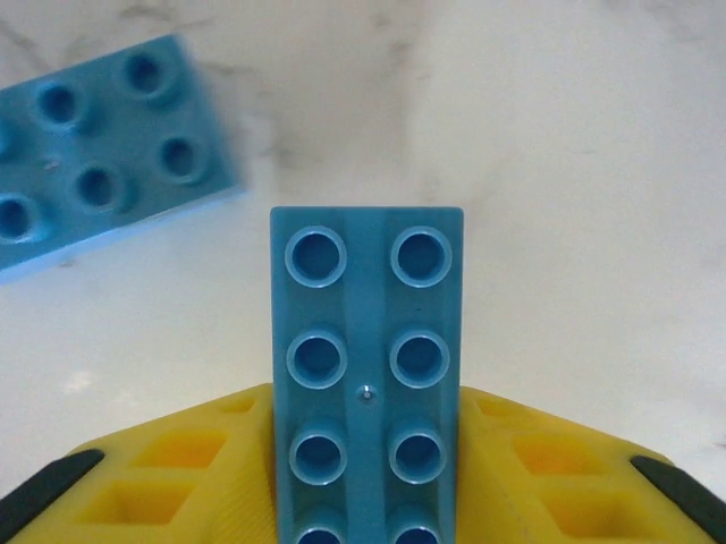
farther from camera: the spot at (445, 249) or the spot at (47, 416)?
the spot at (47, 416)

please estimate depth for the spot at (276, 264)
7 centimeters

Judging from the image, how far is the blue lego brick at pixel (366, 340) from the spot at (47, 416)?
9 centimeters

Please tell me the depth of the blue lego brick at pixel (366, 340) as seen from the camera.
7 centimeters

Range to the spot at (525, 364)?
12 centimeters

